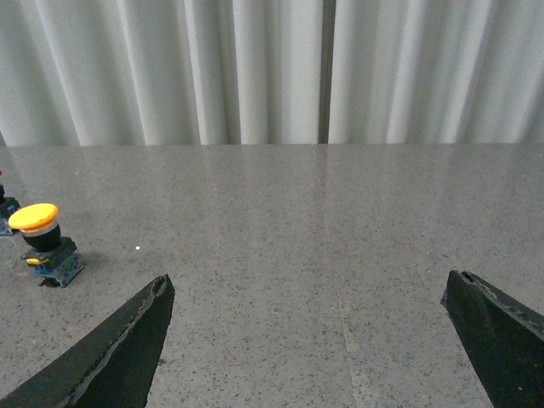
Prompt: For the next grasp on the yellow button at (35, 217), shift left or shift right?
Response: left

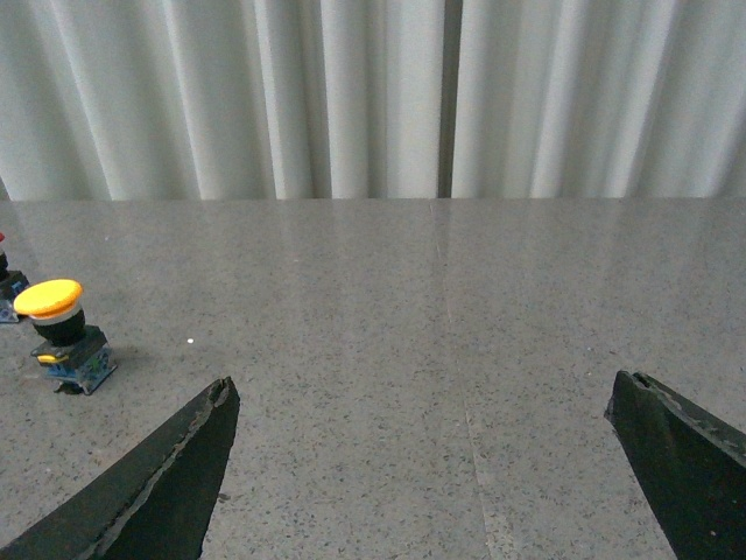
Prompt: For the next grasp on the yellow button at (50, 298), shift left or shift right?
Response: left

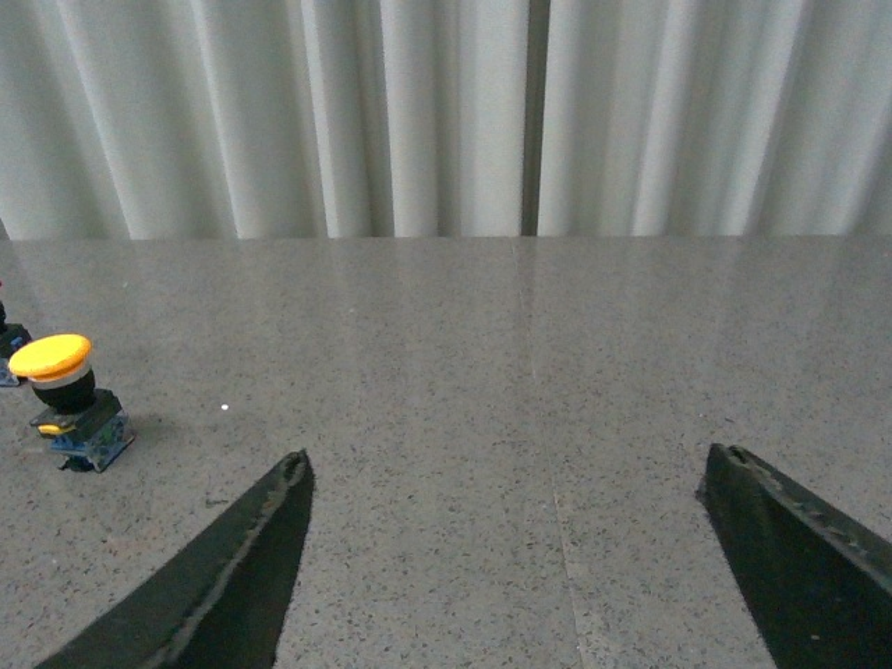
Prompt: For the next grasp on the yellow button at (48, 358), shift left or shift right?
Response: left

